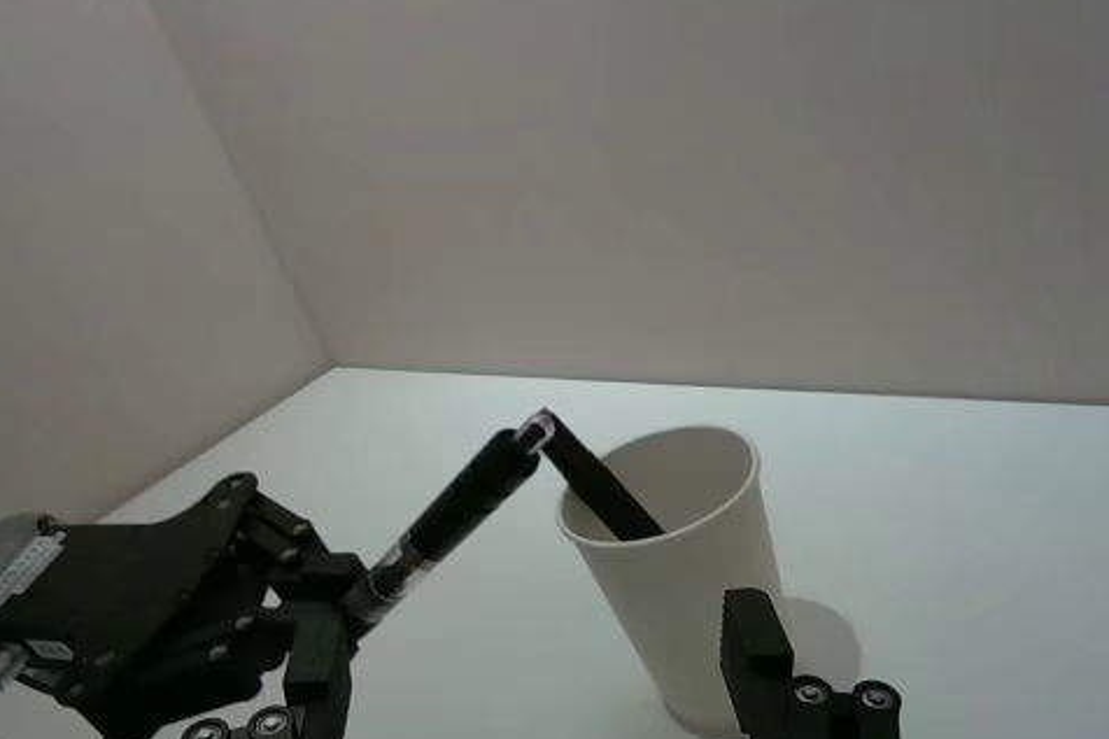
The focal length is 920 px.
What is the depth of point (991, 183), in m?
0.481
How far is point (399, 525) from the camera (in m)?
0.698
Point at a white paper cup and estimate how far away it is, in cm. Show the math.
Location: (695, 476)
Edges: (620, 624), (768, 536)
Apparent size = √((768 − 620)² + (624 − 536)²) = 172 px
Physical size ≈ 7.3 cm
Depth = focal length × physical size / apparent size = 920 × 7.3 / 172 = 39.0 cm
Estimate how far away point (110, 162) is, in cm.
92.2
